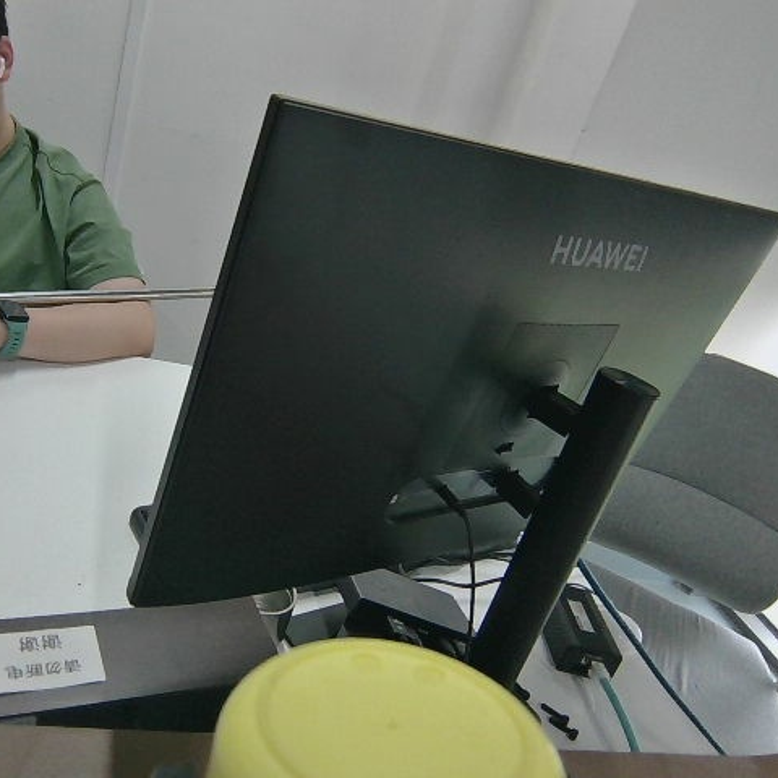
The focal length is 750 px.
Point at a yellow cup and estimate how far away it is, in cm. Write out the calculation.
Position in the image: (349, 705)
Opposite edges: (224, 708), (524, 708)
Apparent size = 524 - 224 = 300 px
Physical size: about 5.7 cm
Distance = focal length * physical size / apparent size = 750 * 5.7 / 300 = 14.2 cm
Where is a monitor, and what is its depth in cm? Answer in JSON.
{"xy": [417, 276], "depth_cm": 41.3}
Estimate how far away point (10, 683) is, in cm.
47.3
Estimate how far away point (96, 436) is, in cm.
86.5
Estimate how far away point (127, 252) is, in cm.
114.2
